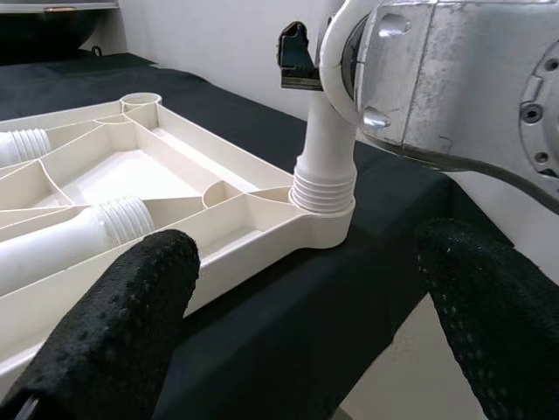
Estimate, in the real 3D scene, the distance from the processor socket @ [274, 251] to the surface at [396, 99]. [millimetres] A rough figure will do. Processor socket not found
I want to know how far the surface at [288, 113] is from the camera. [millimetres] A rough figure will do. Around 614 mm
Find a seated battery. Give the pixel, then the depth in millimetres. No seated battery visible
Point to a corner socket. [323, 214]
